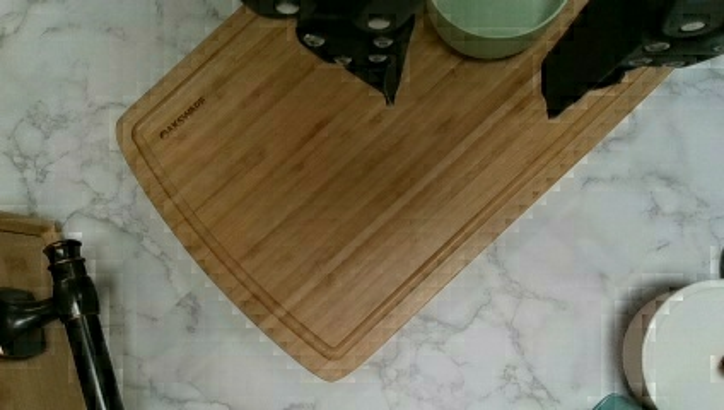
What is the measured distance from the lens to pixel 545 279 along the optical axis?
0.429m

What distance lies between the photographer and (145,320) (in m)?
0.447

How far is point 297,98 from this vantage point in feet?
1.498

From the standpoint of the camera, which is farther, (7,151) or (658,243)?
(7,151)

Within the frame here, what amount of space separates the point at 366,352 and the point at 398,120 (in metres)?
0.192

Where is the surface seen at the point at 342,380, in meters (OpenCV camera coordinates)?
(-0.022, 0.147, 0.429)

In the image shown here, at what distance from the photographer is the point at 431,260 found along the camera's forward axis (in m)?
0.428

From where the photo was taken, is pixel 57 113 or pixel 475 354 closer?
pixel 475 354

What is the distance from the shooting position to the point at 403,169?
439 millimetres

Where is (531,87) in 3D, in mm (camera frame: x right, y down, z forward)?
(135, -93, 440)

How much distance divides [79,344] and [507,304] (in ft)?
1.039

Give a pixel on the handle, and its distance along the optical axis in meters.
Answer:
[81,340], 0.358 meters

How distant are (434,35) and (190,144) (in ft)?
0.759

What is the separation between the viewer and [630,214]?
0.431 m

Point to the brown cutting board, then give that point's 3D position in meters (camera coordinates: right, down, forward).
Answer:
(342, 212), at (-0.023, 0.011, 0.436)

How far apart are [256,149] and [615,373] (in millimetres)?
343

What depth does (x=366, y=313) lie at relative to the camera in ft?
1.388

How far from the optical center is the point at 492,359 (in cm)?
42.2

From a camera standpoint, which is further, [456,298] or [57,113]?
[57,113]
